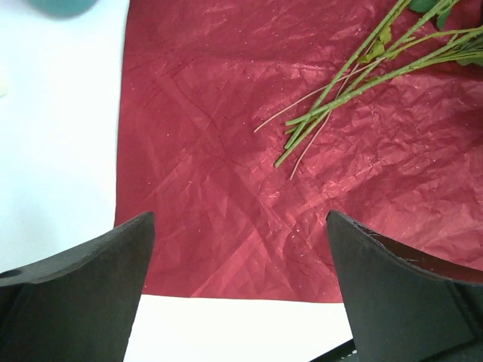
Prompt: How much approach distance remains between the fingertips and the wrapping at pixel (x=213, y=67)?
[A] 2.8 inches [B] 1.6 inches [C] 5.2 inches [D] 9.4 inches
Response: [D]

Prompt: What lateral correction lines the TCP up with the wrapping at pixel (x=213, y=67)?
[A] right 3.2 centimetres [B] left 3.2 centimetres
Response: [B]

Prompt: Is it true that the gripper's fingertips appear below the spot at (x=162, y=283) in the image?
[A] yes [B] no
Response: [B]

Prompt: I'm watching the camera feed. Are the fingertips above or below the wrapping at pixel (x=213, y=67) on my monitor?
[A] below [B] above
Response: [A]

